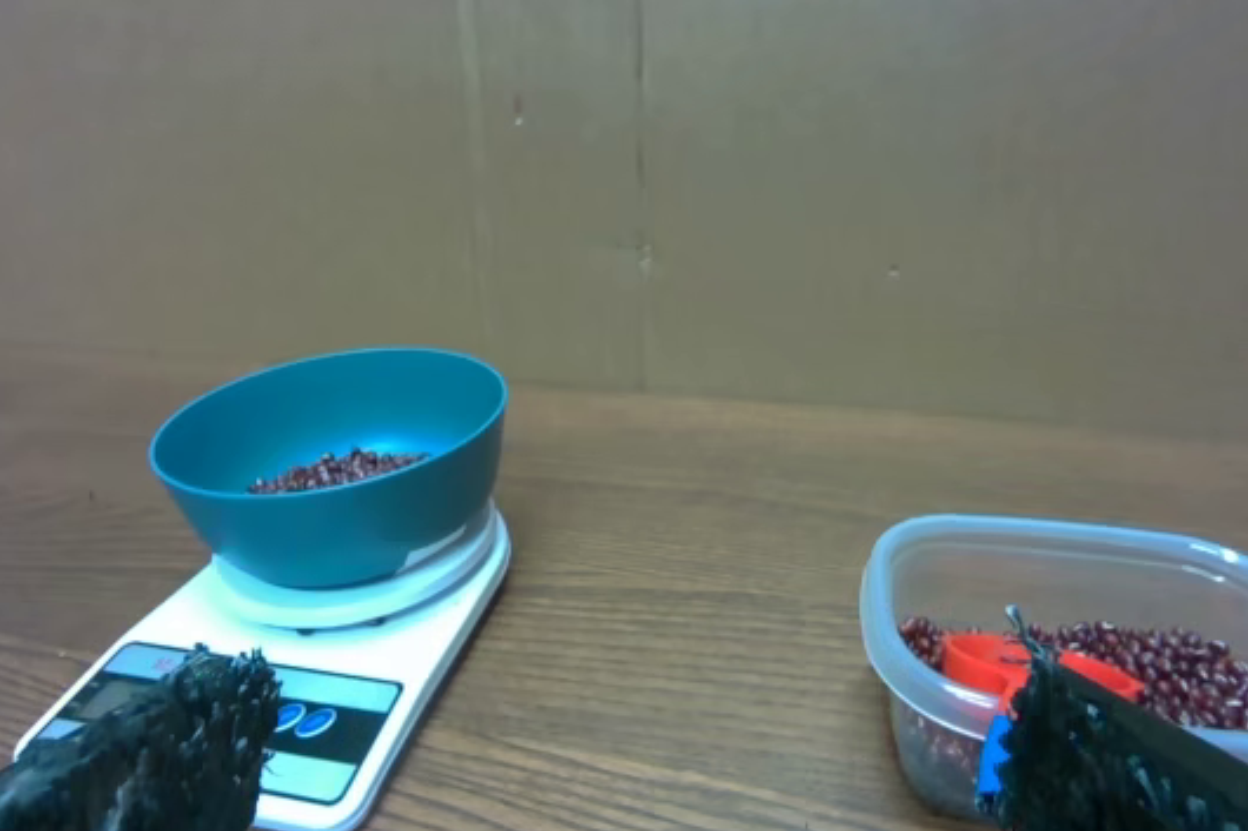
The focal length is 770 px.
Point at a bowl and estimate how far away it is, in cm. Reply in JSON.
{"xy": [396, 399], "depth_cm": 45.5}
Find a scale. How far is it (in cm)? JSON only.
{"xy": [359, 643], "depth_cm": 34.1}
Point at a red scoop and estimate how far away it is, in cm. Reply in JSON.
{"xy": [987, 660], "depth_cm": 27.8}
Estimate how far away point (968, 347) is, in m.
0.571
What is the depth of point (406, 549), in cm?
34.6
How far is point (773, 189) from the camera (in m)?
0.562
